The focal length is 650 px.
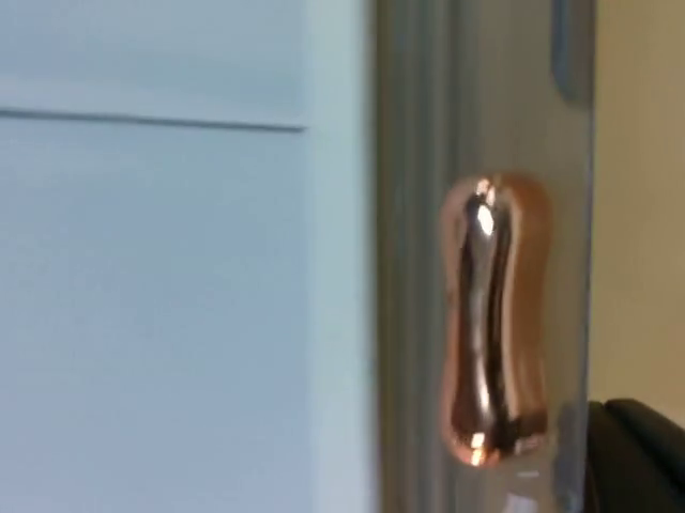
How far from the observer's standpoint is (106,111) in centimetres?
33.9

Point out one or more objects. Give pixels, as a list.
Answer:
- shiny copper knob (495, 321)

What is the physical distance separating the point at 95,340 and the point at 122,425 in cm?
6.1

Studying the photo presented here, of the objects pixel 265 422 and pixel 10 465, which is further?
pixel 265 422

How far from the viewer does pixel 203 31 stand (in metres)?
0.343

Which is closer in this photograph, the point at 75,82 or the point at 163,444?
the point at 75,82

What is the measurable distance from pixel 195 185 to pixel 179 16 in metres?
0.088

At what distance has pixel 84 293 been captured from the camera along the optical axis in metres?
0.365

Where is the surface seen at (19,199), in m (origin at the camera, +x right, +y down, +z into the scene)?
(-0.166, -0.035, 0.336)

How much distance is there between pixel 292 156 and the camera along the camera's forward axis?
0.387 m

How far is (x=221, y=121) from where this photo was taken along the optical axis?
0.364 metres

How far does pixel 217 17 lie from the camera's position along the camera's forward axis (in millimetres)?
343

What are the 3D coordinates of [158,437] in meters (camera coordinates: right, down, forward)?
(-0.118, 0.107, 0.415)

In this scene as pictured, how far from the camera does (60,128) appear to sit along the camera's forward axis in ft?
1.095

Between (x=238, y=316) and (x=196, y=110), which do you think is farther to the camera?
(x=238, y=316)

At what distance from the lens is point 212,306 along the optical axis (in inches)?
15.72

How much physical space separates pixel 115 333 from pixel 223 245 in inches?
3.14

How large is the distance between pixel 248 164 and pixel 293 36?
74mm
